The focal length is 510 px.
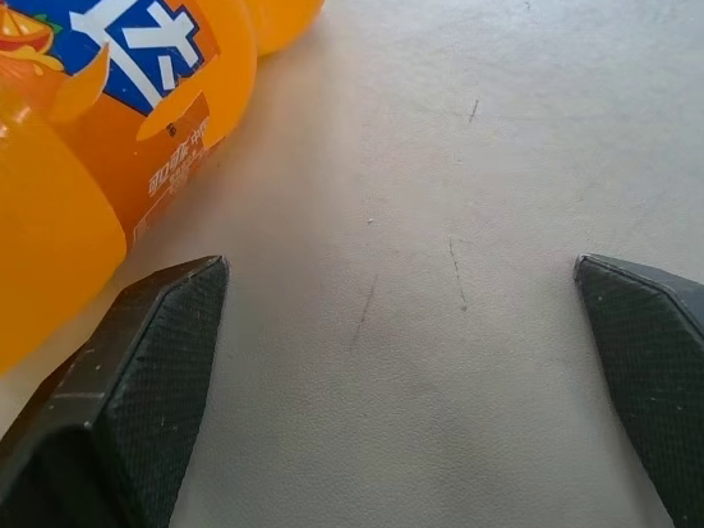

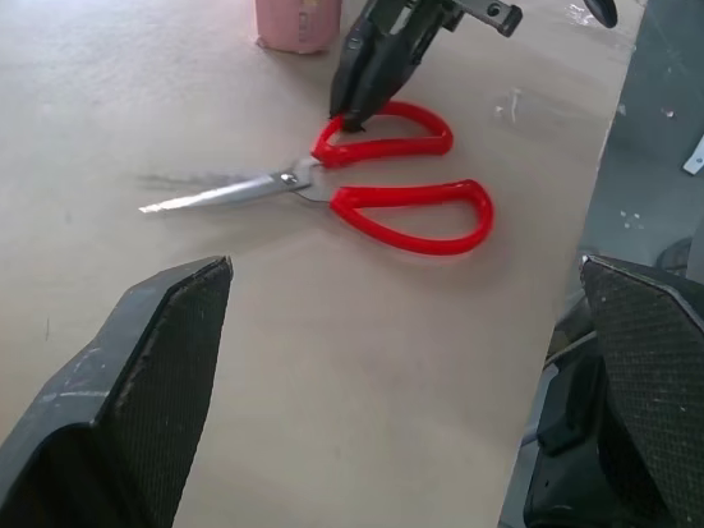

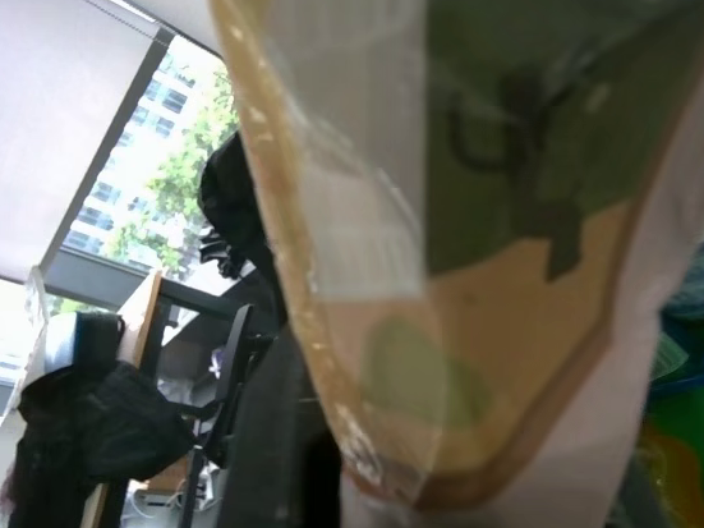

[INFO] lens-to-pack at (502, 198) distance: 2 inches
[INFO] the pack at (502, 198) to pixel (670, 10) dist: 1 inch
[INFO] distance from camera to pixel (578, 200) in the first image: 4 inches
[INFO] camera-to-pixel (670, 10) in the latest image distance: 2 inches
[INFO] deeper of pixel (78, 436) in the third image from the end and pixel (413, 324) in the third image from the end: pixel (413, 324) in the third image from the end
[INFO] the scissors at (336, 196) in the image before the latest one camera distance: 9 inches
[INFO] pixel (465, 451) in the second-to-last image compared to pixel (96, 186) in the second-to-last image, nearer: pixel (465, 451) in the second-to-last image
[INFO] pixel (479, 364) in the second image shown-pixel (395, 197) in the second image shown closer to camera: pixel (479, 364) in the second image shown
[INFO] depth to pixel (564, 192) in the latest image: 2 inches
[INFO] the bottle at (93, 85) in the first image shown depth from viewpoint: 3 inches
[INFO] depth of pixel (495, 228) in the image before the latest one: 9 inches
